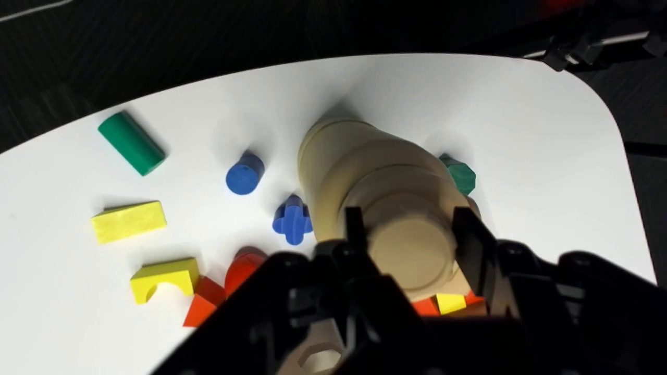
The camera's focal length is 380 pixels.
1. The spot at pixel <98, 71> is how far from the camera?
109.7 centimetres
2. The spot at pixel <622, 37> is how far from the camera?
28.7 centimetres
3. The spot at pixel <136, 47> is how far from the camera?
109.0 centimetres
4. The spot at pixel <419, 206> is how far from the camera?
15.7 centimetres
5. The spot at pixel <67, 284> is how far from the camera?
42.6 centimetres
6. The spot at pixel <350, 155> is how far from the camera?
21.2 centimetres
